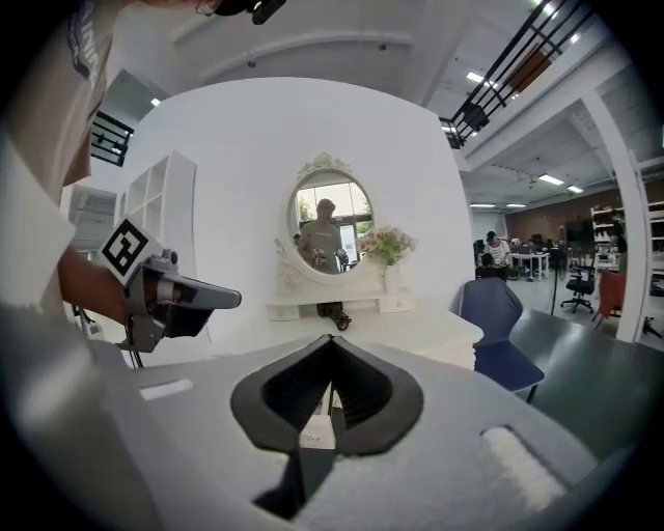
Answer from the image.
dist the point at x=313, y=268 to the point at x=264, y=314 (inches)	15.3
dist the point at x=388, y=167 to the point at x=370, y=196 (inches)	8.7
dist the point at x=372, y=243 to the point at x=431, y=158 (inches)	28.0
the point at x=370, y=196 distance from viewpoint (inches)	29.8
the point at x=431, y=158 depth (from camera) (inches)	29.9
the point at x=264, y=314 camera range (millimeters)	822
